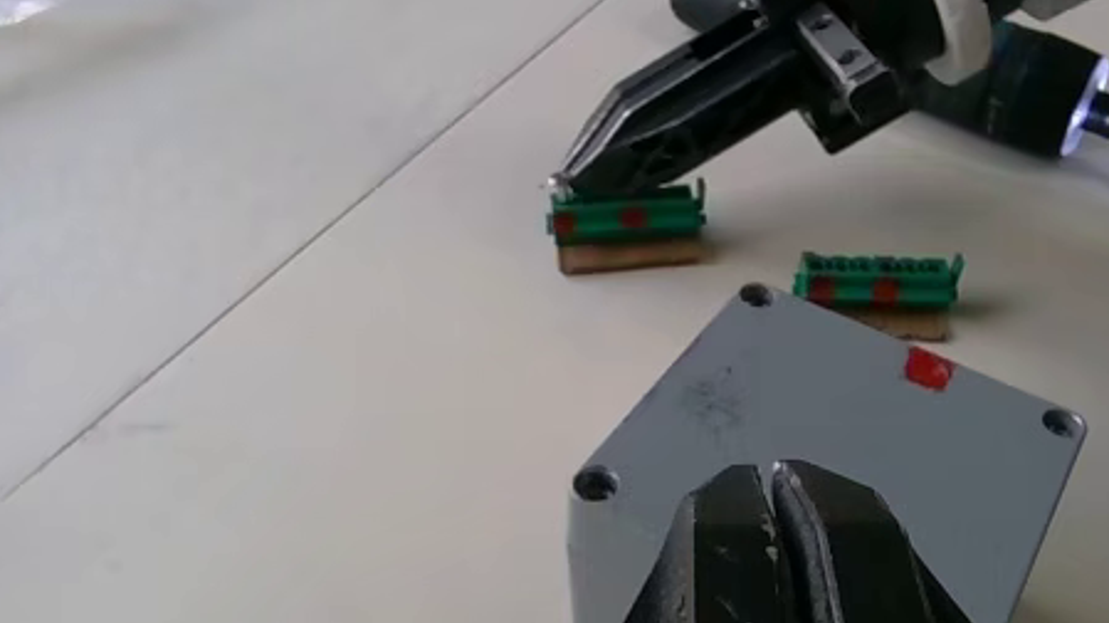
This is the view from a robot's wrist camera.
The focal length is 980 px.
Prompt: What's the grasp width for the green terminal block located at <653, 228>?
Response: 0.021 meters

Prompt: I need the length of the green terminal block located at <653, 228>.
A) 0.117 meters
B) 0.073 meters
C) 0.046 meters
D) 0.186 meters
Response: C)

